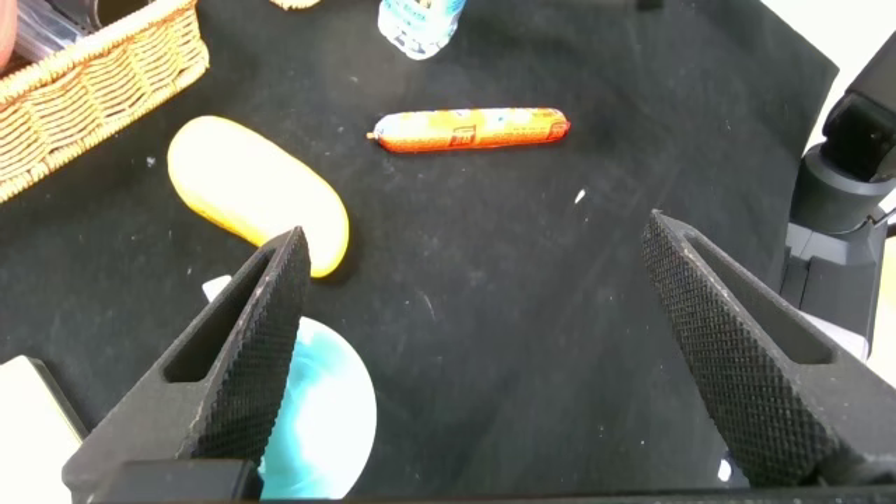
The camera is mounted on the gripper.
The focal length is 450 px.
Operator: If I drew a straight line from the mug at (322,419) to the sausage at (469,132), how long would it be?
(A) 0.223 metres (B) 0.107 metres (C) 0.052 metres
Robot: A
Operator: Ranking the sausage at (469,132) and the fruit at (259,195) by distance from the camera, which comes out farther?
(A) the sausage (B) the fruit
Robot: A
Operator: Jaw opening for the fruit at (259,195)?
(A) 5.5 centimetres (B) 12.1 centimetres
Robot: A
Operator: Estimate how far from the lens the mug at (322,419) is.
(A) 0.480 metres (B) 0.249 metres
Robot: B
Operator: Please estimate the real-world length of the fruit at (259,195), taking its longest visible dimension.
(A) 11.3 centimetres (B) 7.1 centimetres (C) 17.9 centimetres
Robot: A
